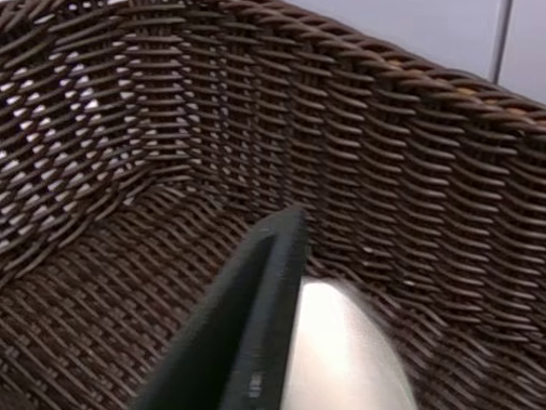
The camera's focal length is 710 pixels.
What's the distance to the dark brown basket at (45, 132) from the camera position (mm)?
Close to 336 mm.
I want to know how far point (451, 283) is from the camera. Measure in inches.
Depth: 11.7 in.
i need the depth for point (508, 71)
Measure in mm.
The camera is 255 mm from point (508, 71).
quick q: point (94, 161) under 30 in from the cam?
Yes.
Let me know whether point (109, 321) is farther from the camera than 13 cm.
Yes.
